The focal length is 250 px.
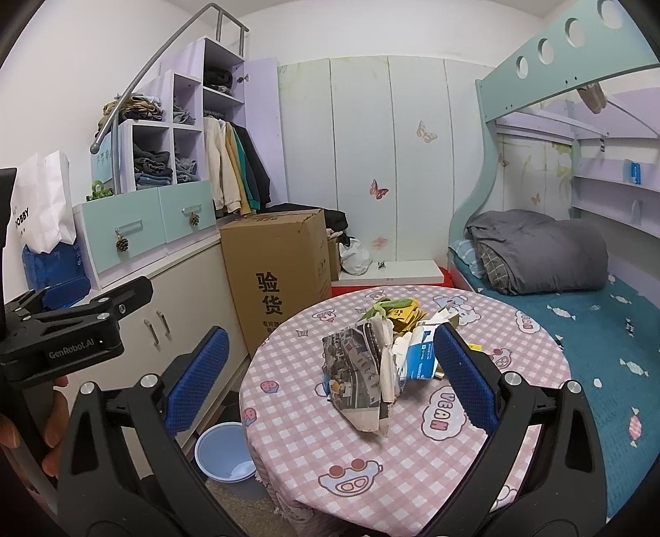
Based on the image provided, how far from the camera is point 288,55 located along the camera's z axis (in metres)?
1.414

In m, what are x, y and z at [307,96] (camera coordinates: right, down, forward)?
(-0.161, -1.075, 1.496)

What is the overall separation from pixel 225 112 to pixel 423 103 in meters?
1.369

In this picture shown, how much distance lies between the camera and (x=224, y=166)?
1190mm

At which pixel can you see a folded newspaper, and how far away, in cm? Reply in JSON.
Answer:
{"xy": [363, 371], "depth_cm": 27.7}

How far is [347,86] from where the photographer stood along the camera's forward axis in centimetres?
143.4

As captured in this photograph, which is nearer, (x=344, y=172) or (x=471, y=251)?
(x=471, y=251)

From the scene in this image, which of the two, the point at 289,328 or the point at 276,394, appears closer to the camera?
the point at 276,394

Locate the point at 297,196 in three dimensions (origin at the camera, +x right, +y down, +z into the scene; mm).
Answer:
(-230, -395, 1718)

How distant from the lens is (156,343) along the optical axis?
0.696 meters

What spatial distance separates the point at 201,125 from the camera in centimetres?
109.2

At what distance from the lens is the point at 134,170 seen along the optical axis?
2.366 ft

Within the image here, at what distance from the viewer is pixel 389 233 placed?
5.559ft

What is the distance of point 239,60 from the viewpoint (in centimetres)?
133.6

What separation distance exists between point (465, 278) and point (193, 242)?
1.459 metres

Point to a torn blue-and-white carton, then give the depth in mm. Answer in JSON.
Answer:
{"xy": [420, 359], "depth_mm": 291}

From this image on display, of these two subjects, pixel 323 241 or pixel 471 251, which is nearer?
pixel 323 241

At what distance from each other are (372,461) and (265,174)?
1.573m

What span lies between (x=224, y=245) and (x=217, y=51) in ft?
4.111

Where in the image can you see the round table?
(412, 475)
